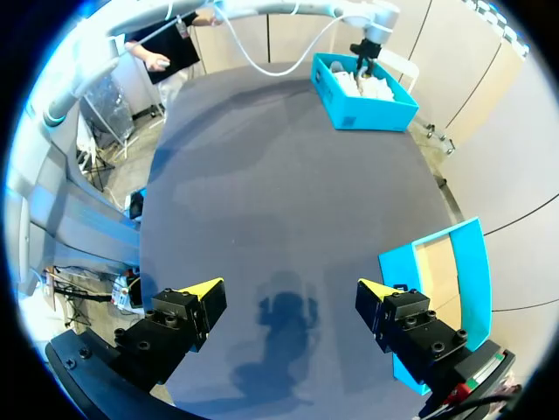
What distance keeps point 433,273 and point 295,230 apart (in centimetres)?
42.1

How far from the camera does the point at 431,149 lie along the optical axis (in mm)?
1592

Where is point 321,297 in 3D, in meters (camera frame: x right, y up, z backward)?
(0.067, -0.185, -0.379)

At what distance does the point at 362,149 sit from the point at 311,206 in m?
0.263

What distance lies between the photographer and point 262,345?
336 mm

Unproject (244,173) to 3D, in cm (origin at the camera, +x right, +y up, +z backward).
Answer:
(-12.9, 11.2, -47.9)

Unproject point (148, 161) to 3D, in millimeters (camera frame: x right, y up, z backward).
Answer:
(-1480, 552, -1408)

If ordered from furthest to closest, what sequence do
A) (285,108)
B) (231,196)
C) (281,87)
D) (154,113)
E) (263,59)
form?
(154,113), (263,59), (281,87), (285,108), (231,196)

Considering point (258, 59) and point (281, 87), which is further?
point (258, 59)

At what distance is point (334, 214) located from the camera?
447 millimetres

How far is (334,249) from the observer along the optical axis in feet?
1.369

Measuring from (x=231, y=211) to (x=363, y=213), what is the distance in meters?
0.335

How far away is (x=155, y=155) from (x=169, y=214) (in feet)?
0.879

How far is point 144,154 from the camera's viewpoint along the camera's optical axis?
1.444 metres

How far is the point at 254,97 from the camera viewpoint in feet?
1.973

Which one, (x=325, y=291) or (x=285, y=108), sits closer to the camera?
(x=325, y=291)

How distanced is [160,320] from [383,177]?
569mm

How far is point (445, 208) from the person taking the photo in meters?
0.470

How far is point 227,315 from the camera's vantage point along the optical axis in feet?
1.168

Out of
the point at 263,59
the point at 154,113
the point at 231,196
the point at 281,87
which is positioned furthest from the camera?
the point at 154,113

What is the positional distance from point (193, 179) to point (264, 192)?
0.715 feet

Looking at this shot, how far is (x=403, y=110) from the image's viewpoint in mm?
462

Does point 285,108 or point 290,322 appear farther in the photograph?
point 285,108
